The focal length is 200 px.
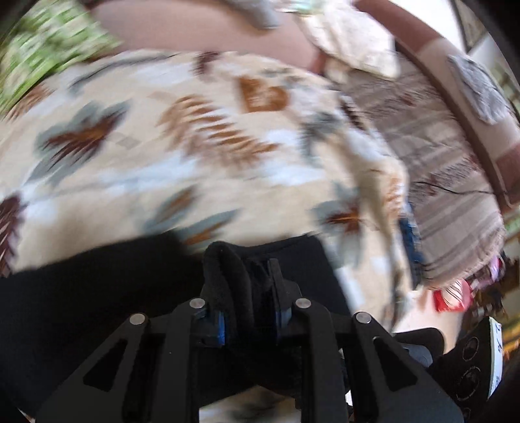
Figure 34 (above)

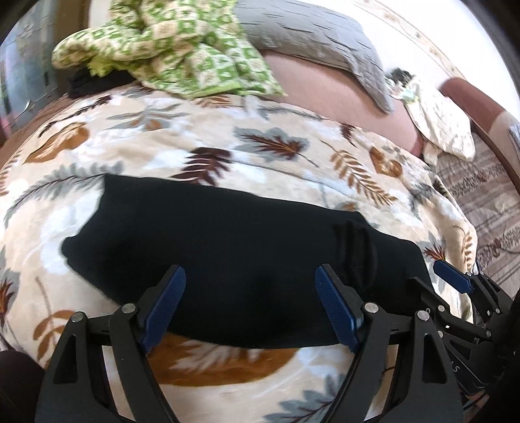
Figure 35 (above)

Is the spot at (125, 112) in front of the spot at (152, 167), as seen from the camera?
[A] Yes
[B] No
B
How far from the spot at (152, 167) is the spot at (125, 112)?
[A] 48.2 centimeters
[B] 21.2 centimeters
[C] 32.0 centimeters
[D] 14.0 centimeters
B
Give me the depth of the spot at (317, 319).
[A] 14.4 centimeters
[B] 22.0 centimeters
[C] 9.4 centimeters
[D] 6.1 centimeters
A
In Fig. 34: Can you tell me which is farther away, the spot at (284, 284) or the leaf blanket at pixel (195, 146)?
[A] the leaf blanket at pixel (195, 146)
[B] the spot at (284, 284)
A
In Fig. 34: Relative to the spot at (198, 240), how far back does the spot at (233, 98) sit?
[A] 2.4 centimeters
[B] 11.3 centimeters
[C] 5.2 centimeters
B
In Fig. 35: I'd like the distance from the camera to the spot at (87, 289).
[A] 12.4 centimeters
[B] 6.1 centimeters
A
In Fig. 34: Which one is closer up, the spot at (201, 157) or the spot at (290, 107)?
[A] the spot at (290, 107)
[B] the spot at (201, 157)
B
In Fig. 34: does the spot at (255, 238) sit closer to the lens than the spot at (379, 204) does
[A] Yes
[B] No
A
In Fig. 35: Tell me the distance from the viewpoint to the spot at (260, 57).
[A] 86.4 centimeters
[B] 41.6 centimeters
B
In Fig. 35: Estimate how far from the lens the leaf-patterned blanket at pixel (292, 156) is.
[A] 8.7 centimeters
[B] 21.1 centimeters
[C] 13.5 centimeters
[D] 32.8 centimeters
D
